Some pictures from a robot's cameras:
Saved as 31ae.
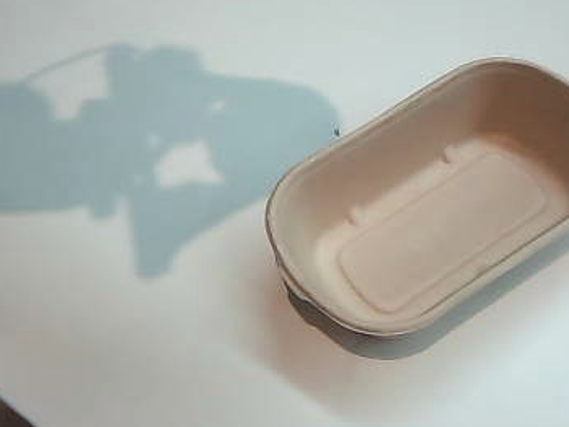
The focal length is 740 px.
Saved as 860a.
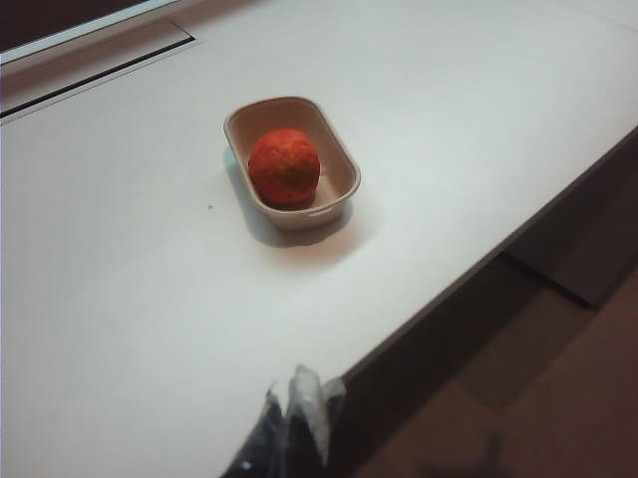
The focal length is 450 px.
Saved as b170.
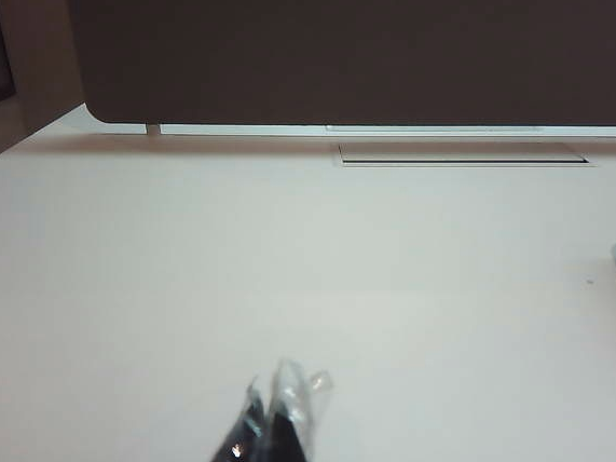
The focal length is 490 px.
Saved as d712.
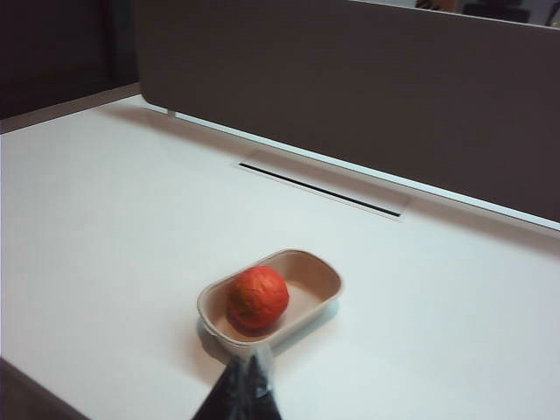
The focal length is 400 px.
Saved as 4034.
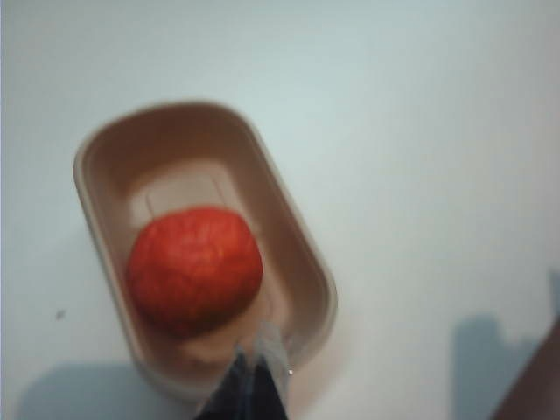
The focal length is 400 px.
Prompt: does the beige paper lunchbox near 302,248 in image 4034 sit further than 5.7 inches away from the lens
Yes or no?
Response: Yes.

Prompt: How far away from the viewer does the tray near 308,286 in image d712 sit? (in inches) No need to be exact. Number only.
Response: 22

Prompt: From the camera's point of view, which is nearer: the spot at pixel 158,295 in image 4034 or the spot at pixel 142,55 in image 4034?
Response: spot at pixel 158,295 in image 4034

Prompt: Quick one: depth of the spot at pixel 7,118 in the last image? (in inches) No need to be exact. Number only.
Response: 11

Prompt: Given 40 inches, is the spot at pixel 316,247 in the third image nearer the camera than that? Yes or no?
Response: Yes.

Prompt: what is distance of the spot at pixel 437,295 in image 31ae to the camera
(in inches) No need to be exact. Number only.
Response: 15

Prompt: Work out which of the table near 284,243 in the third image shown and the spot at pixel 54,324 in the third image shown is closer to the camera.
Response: spot at pixel 54,324 in the third image shown

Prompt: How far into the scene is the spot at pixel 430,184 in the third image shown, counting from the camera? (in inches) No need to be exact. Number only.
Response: 26

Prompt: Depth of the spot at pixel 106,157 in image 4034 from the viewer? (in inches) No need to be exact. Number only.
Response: 10

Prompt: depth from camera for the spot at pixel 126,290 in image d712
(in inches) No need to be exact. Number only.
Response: 21

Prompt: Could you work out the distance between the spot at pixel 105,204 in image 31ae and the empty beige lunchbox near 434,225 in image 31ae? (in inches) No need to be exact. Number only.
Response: 8

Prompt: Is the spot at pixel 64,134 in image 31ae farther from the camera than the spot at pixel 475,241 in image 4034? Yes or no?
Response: Yes.

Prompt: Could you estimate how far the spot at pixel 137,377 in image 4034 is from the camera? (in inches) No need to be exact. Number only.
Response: 9

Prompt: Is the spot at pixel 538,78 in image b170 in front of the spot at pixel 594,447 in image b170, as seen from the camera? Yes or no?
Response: No.

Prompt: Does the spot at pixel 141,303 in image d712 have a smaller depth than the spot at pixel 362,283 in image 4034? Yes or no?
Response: No.

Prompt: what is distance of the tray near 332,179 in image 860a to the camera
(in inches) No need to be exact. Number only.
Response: 20

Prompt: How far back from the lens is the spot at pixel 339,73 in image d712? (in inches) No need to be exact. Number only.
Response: 32

